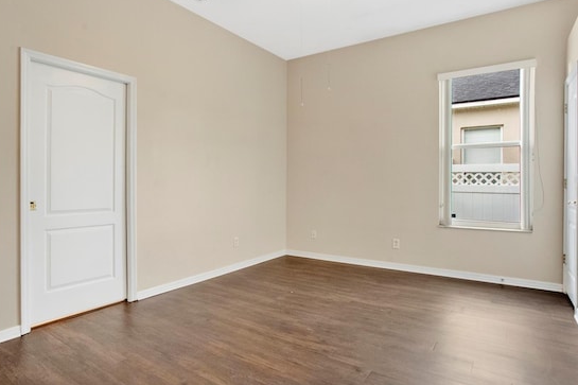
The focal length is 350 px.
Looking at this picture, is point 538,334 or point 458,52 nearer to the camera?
point 538,334

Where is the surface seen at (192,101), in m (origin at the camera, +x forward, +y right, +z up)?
(4.03, -1.13, 1.07)

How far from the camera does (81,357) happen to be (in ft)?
7.66

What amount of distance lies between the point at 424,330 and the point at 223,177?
2.83 m

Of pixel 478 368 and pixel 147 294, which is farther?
pixel 147 294

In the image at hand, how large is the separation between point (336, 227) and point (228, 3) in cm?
328

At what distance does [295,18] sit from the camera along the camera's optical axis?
417 cm

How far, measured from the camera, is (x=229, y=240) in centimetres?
464

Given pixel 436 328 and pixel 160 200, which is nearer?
pixel 436 328

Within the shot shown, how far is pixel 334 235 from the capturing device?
527cm

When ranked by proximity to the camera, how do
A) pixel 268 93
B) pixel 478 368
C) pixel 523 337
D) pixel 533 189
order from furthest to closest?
1. pixel 268 93
2. pixel 533 189
3. pixel 523 337
4. pixel 478 368

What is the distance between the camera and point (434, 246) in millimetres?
4535

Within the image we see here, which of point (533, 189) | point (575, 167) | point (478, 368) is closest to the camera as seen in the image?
point (478, 368)

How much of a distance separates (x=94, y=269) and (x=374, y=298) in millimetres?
2700

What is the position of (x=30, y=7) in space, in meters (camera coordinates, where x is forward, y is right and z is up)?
(2.61, -2.02, 1.44)

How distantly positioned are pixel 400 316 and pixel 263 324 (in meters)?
1.19

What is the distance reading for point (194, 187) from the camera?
409 centimetres

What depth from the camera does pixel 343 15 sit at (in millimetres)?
4084

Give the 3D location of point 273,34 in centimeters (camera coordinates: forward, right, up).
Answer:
(463, -22, 211)

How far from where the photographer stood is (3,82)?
2.48 metres

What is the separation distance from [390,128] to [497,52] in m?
1.44

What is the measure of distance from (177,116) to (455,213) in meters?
3.57

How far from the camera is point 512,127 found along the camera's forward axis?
415 centimetres
